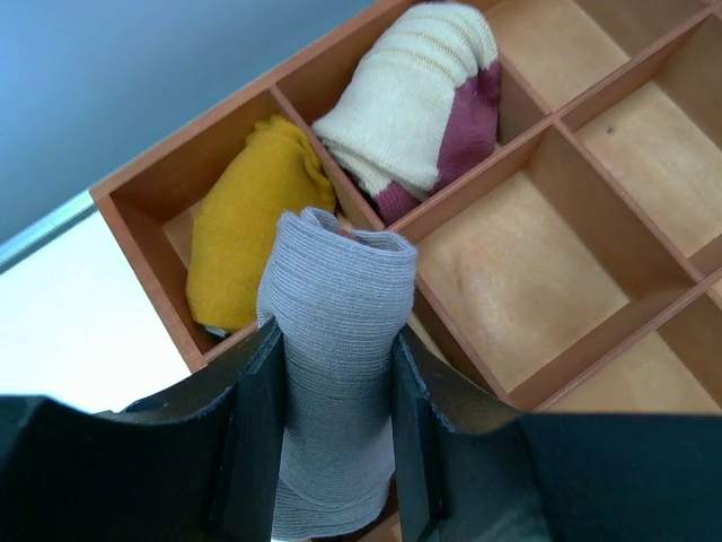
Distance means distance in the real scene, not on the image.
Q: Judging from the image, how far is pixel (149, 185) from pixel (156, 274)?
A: around 1.8 inches
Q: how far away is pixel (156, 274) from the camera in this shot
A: around 6.9 inches
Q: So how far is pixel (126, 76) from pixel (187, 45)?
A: around 1.4 inches
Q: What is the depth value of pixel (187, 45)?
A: around 9.2 inches
